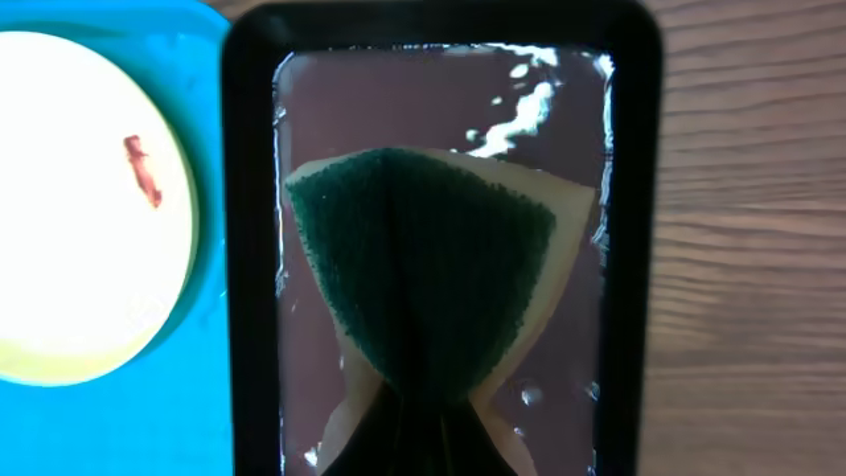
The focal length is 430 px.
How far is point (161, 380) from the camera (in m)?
0.248
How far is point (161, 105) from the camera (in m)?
0.230
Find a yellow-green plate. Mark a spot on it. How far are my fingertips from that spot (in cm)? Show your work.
Where the fingertips would meet: pixel (418, 393), depth: about 9.5 cm
Yellow-green plate: pixel (79, 238), depth: about 24.1 cm
Forward = object depth - fingertip depth = 24.1 - 9.5 = 14.6 cm
Right of the fingertips: about -19.2 cm
Down from the fingertips: about -3.4 cm
Straight-line distance = sqrt(forward^2 + right^2 + down^2) = sqrt(14.6^2 + (-19.2)^2 + (-3.4)^2) = 24.4 cm
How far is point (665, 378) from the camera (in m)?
0.219
